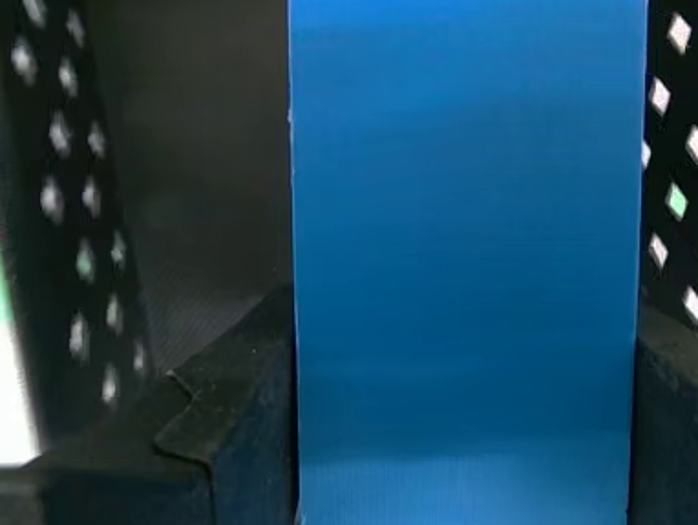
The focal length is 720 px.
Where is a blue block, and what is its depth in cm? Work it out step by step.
Pixel: (466, 105)
Endpoints: (296, 301), (636, 301)
Span in the image = 636 - 296 = 340 px
Real span ≈ 4.1 cm
Depth = focal length · real span / span in the image = 720 · 4.1 / 340 = 8.7 cm
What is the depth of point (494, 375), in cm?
8.8
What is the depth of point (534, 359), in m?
0.088
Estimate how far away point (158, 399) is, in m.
0.069
